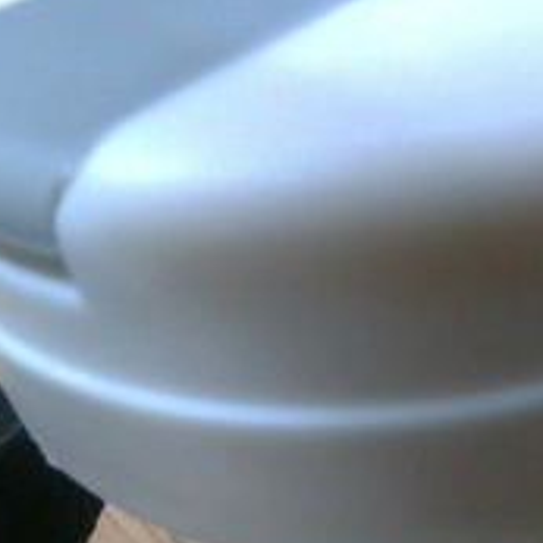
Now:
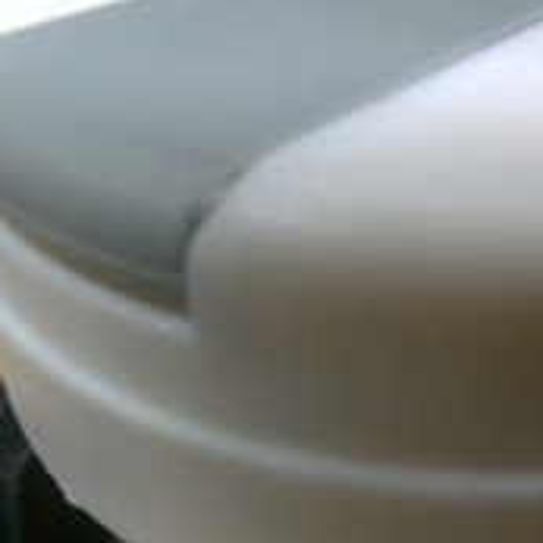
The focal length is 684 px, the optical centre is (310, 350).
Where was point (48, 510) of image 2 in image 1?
on the gripper
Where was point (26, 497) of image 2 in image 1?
on the gripper
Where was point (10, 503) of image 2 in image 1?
on the gripper
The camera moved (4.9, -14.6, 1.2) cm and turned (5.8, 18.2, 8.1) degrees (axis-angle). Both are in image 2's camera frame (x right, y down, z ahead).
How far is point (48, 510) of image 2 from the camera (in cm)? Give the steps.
Same point in image 1: it moves with the camera, so can't triangulate
Depth by eye ≈ 7.6 cm
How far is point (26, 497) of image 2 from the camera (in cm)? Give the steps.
Same point in image 1: it moves with the camera, so can't triangulate
Depth by eye ≈ 7.1 cm
